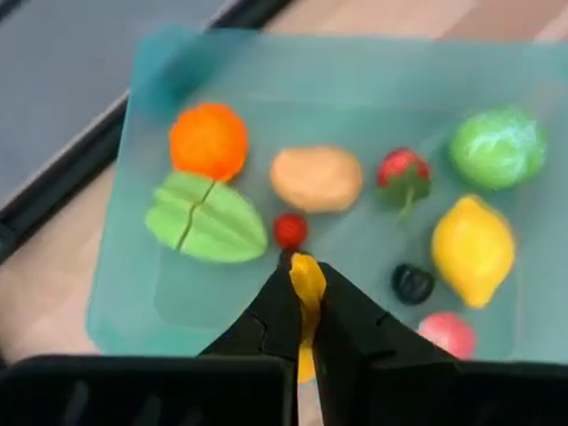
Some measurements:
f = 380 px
Question: i need the depth for the tray at (565,178)
Round it.
Answer: That's 26cm.

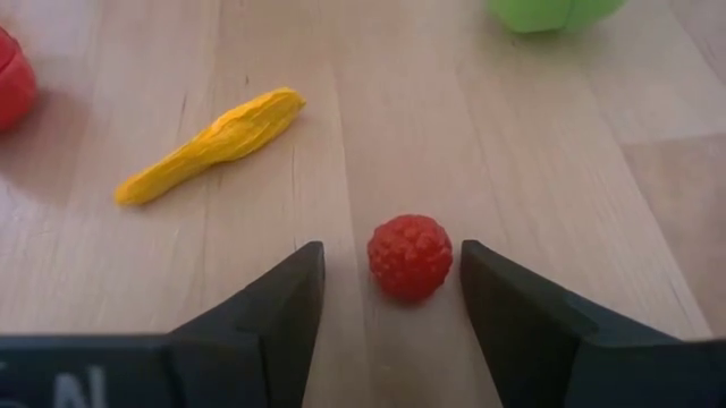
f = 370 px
Question: i need the depth for the small red raspberry at (410,255)
Round it.
Answer: That's 10cm.

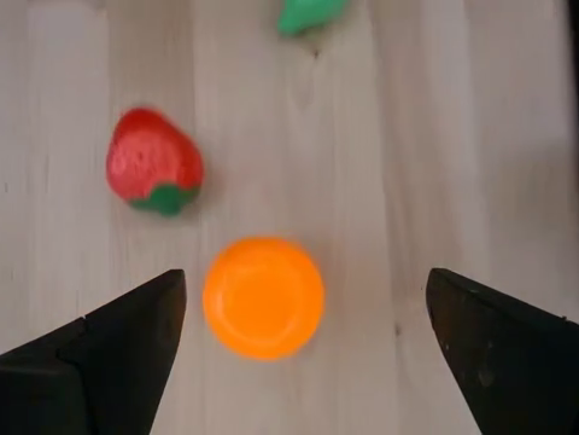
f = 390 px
Question: i need the depth for the red toy strawberry at (152,162)
Round it.
Answer: That's 16cm.

